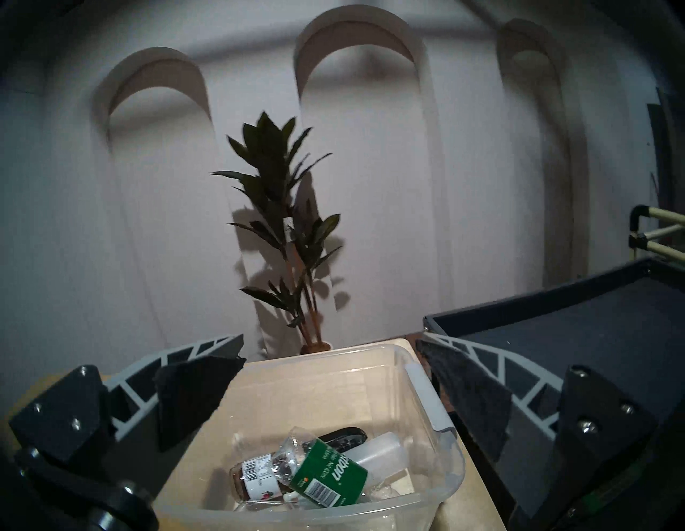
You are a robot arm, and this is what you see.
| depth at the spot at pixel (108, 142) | 147 cm |
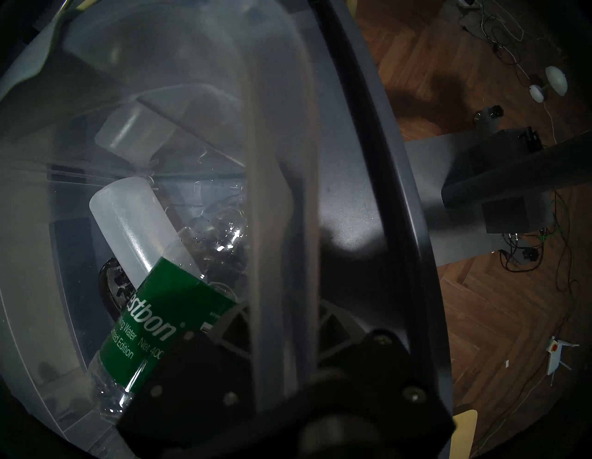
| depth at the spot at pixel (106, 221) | 15 cm |
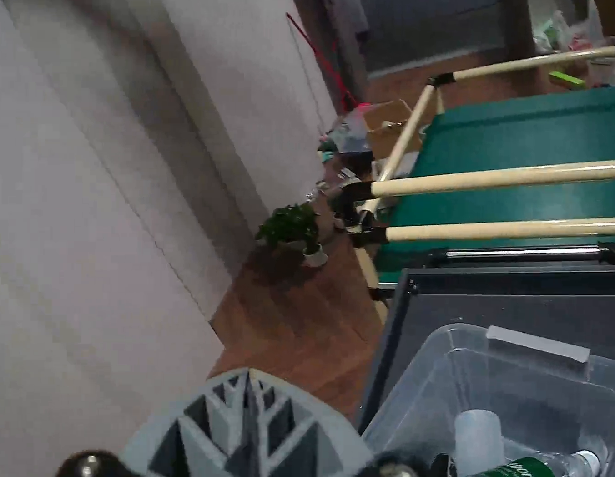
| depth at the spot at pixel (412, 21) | 550 cm |
